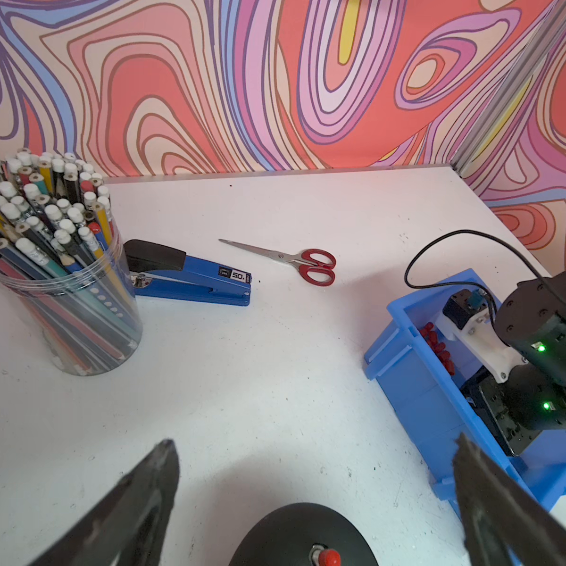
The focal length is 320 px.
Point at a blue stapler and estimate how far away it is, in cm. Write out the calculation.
Position in the image: (170, 274)
Opposite edges: (184, 299), (188, 256)
Size in pixels = √((188 - 184)² + (299 - 256)²) = 43 px
True size ≈ 5.3 cm
Depth = focal length · true size / size in pixels = 320 · 5.3 / 43 = 39.4 cm
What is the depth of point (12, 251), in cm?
18.7
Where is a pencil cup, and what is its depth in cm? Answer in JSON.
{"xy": [79, 309], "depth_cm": 24.7}
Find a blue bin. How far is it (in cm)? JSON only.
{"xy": [434, 411], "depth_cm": 33.5}
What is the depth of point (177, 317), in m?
0.382
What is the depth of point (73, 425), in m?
0.292
